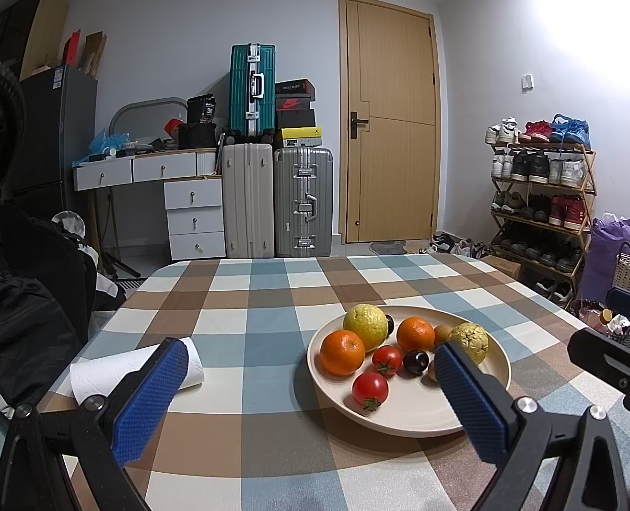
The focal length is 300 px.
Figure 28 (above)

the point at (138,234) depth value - 8 ft
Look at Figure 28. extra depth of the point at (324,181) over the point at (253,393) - 6 ft
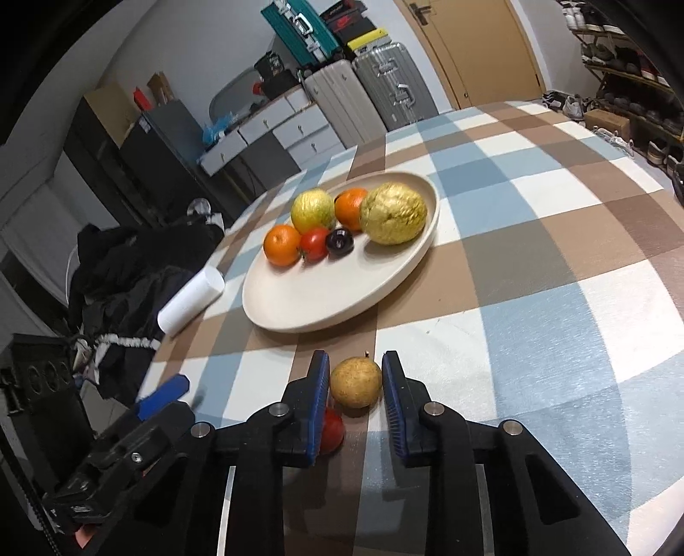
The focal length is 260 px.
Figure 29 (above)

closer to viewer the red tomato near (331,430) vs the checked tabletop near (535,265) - the red tomato
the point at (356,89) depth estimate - 5 ft
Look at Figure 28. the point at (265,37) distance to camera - 7 ft
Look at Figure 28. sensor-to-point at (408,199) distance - 9 ft
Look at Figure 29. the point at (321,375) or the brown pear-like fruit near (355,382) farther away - the brown pear-like fruit near (355,382)
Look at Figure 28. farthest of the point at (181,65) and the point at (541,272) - the point at (181,65)
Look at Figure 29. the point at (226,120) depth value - 6 ft
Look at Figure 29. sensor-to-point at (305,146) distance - 6 ft
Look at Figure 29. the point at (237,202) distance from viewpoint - 7 ft
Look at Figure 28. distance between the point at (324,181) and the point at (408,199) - 4 ft
